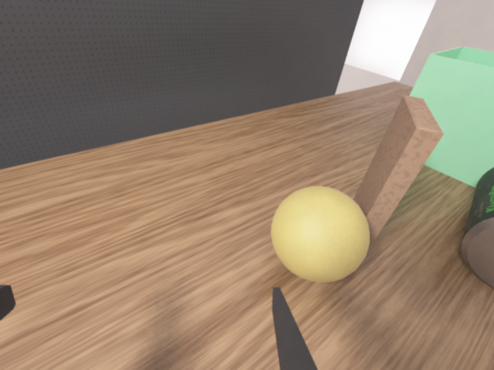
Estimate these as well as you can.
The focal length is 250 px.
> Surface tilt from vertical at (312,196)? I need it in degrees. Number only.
68
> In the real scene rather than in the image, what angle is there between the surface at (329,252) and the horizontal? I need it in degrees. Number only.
63
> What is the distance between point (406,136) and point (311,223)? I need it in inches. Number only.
3
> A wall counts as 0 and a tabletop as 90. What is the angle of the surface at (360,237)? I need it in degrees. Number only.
39
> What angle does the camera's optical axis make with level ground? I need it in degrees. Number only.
39
